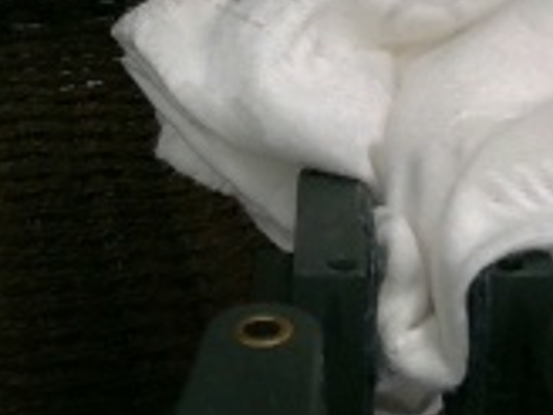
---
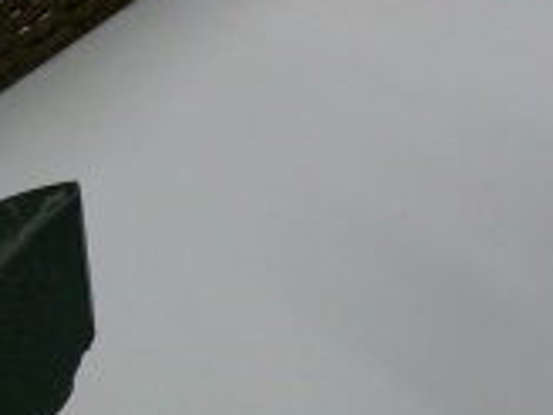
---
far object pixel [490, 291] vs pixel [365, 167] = pixel [365, 167]
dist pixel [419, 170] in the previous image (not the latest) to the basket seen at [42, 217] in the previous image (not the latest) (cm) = 22.6
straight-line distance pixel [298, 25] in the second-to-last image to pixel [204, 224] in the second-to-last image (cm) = 19.9
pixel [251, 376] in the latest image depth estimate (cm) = 25.2
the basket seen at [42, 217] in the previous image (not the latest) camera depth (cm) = 29.1
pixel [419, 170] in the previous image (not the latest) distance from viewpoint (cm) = 9.3
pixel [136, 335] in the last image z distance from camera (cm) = 27.0
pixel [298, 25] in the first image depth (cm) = 10.3
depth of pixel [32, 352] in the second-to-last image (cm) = 25.9
